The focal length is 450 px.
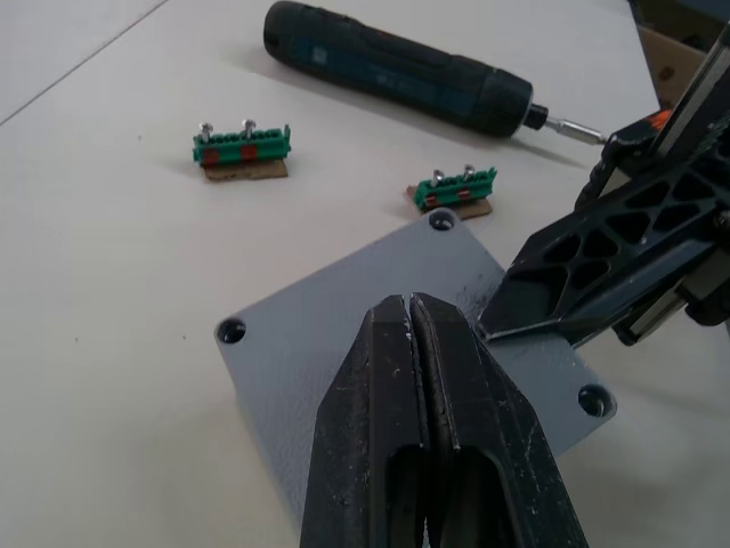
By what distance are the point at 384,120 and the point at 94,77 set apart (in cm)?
16.9

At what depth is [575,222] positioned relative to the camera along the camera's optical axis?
121 millimetres

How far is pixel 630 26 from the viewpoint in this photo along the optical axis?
1.572 ft

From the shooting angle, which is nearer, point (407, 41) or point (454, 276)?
point (454, 276)

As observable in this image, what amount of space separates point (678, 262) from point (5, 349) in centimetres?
21.2

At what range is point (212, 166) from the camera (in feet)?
0.733

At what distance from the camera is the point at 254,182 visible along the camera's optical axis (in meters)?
0.227

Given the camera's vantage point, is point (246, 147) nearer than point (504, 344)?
No

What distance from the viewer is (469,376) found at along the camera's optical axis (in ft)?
0.216

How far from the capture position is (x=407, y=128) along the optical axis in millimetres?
280

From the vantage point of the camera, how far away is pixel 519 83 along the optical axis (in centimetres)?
27.0

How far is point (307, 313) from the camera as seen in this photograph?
0.121m

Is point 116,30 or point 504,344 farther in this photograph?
point 116,30

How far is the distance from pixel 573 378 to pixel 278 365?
7.1 centimetres

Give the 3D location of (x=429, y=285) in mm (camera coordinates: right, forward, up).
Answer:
(17, 122, -4)

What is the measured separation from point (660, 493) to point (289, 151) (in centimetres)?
23.0

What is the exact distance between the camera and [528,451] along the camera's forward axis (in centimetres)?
5.9

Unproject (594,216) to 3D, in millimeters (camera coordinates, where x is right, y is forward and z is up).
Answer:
(61, 119, 15)

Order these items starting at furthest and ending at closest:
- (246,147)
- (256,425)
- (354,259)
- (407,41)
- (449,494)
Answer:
(407,41) > (246,147) > (354,259) > (256,425) > (449,494)

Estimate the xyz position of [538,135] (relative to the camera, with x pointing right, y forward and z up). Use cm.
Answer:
(11.9, 31.0, 9.5)

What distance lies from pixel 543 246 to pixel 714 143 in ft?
0.186

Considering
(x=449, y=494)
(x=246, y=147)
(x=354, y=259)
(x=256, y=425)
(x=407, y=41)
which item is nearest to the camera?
(x=449, y=494)

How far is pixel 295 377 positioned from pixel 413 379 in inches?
2.04
